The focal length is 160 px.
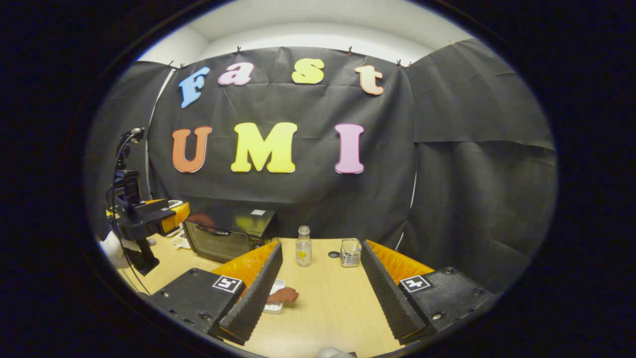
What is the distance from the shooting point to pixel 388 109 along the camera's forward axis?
2.696 ft

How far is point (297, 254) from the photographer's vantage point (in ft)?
1.702

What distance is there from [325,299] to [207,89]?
1367 mm

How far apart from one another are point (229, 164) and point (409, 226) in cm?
117.6

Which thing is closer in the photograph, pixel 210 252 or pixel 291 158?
pixel 210 252

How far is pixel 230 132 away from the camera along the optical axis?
773 mm

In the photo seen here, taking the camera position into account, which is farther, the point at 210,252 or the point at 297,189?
the point at 297,189

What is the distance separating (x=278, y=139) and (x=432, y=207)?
3.123 ft

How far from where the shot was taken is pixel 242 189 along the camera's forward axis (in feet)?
2.695

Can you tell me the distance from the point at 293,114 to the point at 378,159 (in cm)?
56.7

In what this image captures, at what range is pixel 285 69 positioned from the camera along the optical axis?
29.69 inches

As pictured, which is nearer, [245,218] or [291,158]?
[245,218]

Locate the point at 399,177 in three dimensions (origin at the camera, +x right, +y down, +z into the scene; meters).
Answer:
(0.492, -0.040, 0.880)

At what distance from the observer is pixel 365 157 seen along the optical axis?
859 millimetres

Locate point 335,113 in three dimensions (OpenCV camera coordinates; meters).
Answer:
(0.093, -0.447, 0.819)

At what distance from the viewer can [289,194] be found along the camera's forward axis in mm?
851

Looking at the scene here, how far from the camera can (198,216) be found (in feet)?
1.618

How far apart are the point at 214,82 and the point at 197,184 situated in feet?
2.522

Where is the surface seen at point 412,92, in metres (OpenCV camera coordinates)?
(0.646, -0.708, 0.789)

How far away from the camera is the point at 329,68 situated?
78.4cm

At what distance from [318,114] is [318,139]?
0.560ft
